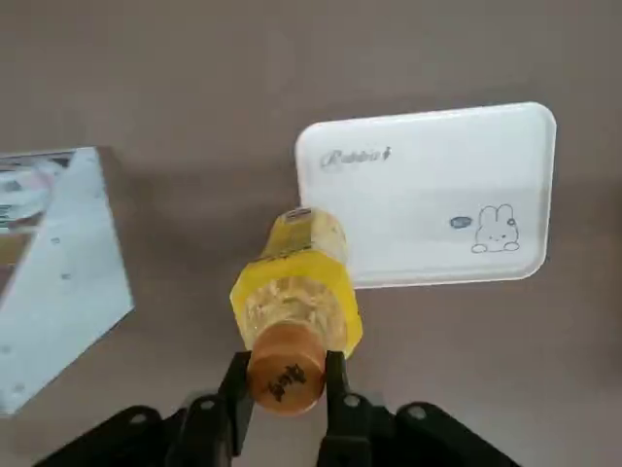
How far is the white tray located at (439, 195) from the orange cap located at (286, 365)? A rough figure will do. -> 0.40 metres
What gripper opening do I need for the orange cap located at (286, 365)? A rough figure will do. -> 0.03 metres
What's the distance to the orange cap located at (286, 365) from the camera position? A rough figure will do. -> 0.13 metres
